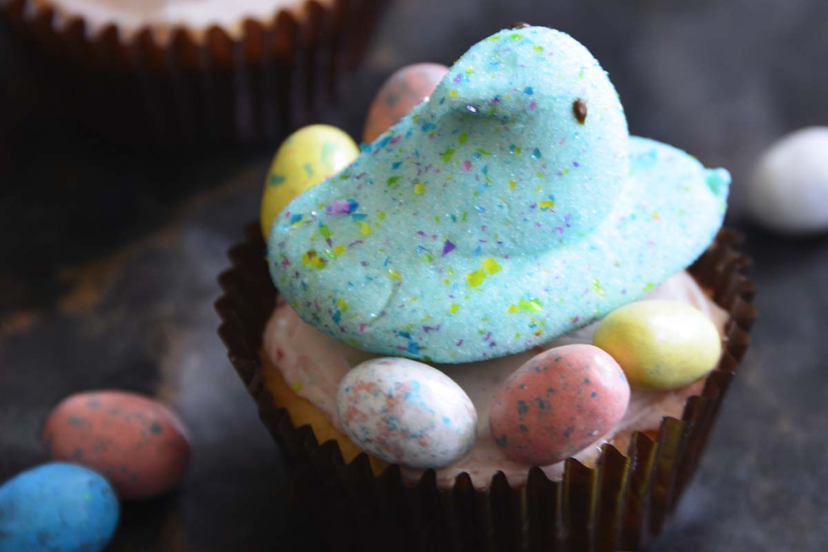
What is the depth value of the white speckled candy egg near [406, 412] in cm?
Answer:
17.4
What is the maximum extent of the speckled candy egg near [121, 440] in cm?
Answer:
2.1
Does the width of the speckled candy egg near [121, 440] exceed 2.8 cm? Answer yes or no.
Answer:
no
How wide should I open the fingers to get around the white speckled candy egg near [406, 412] in cm?
Answer:
1.2
What distance is the yellow candy egg near [659, 343] from the camera at in cm?
Answer:
18.3
Find the distance between the speckled candy egg near [121, 440] and the camera. Answer in cm.
Answer:
21.3
